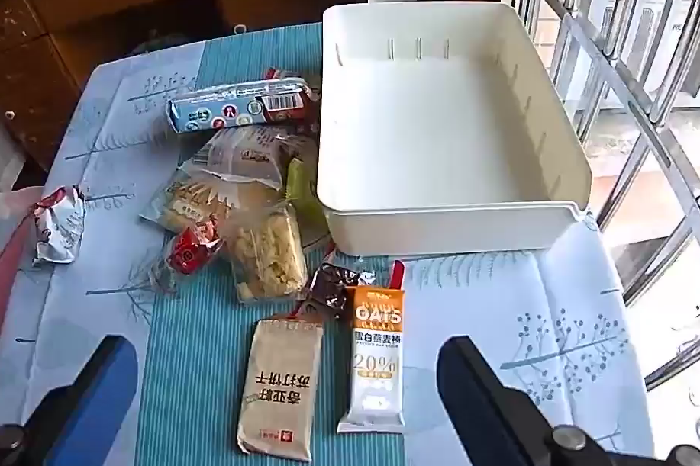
To bring the orange-white oat bar horizontally closer to the red-white wrapper, is moving it rightward in the image the wrong way?
a: no
b: yes
Answer: b: yes
If you sort the orange-white oat bar and the blue biscuit pack @ (237, 107) by negative x ascending, which is at index 0, the blue biscuit pack @ (237, 107) or the orange-white oat bar?
a: the orange-white oat bar
b: the blue biscuit pack
Answer: a: the orange-white oat bar
The gripper is over the blue biscuit pack @ (237, 107) and must go to the red-white wrapper. Which way across the image should it move, left or right?
a: right
b: left
Answer: b: left
